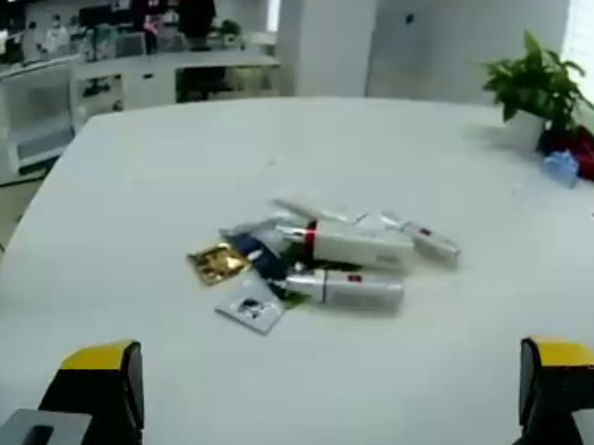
Which has the larger distance to the camera, the spot at pixel (569,141) or the spot at pixel (477,237)? Answer in a sentence.
Answer:
Seen from the camera, of the spot at pixel (569,141) and the spot at pixel (477,237) the further one is the spot at pixel (569,141).
distance camera the spot at pixel (128,363)
Give it in m. Roughly is fine. Answer in a sentence.
Answer:
Looking through the camera, the spot at pixel (128,363) is about 0.09 meters away.
Which is farther from the spot the photo was taken from, the spot at pixel (522,316) or the spot at pixel (163,169)? Answer in a sentence.
Answer:
Given the spot at pixel (522,316) and the spot at pixel (163,169), the farther one from the lens is the spot at pixel (163,169).
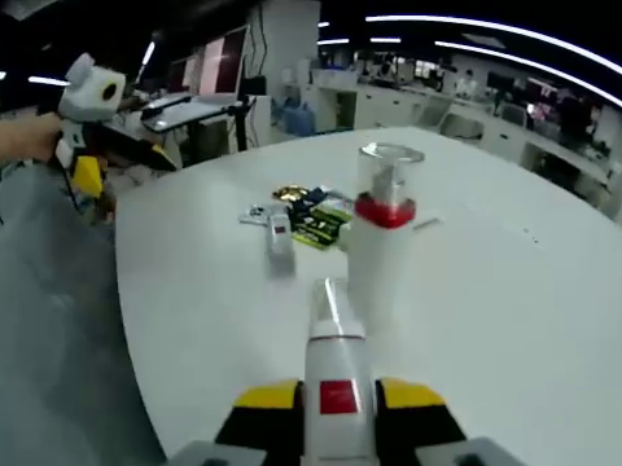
Which has the larger distance to the camera, the spot at pixel (465,430) or the spot at pixel (276,401)? Answer in a sentence.
Answer:
Seen from the camera, of the spot at pixel (465,430) and the spot at pixel (276,401) the further one is the spot at pixel (465,430).
distance camera the spot at pixel (306,34)
Give it in m. Roughly is fine. Answer in a sentence.
Answer:
Looking through the camera, the spot at pixel (306,34) is about 3.87 meters away.
Which is farther from the spot the photo was taken from, the spot at pixel (395,319) or the spot at pixel (309,456)? Answer in a sentence.
Answer:
Given the spot at pixel (395,319) and the spot at pixel (309,456), the farther one from the lens is the spot at pixel (395,319).
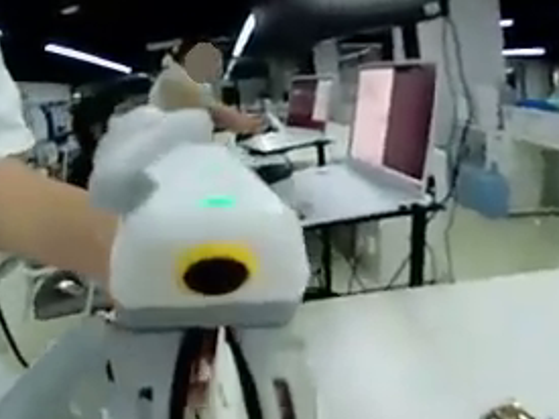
Which has the larger distance to the camera, the spot at pixel (547,188) or the spot at pixel (480,31)? Answer in a sentence.
Answer:
Seen from the camera, of the spot at pixel (547,188) and the spot at pixel (480,31) the further one is the spot at pixel (480,31).
distance camera the spot at pixel (122,306)
Give it in m. Roughly is fine. Answer in a sentence.
Answer:
Looking through the camera, the spot at pixel (122,306) is about 0.15 meters away.
Which is farther from the spot the photo was taken from, the spot at pixel (488,64) or the spot at pixel (206,208)? Answer in a sentence.
Answer:
Given the spot at pixel (488,64) and the spot at pixel (206,208), the farther one from the lens is the spot at pixel (488,64).
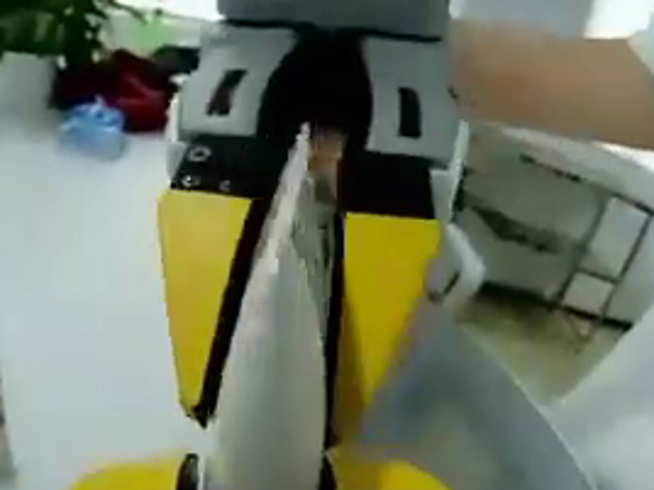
Which has the larger distance to the camera, the spot at pixel (220,101) or the spot at pixel (23,201)? Answer in a sentence.
Answer:
Seen from the camera, of the spot at pixel (220,101) and the spot at pixel (23,201) the further one is the spot at pixel (23,201).
distance camera the spot at pixel (528,140)
Give it in m. Roughly is fine. Answer in a sentence.
Answer:
Looking through the camera, the spot at pixel (528,140) is about 2.18 meters away.
Which is farther from the spot the photo was taken from, the spot at pixel (203,310) or the spot at pixel (145,281)? Answer in a sentence.
Answer:
Given the spot at pixel (203,310) and the spot at pixel (145,281), the farther one from the lens is the spot at pixel (145,281).
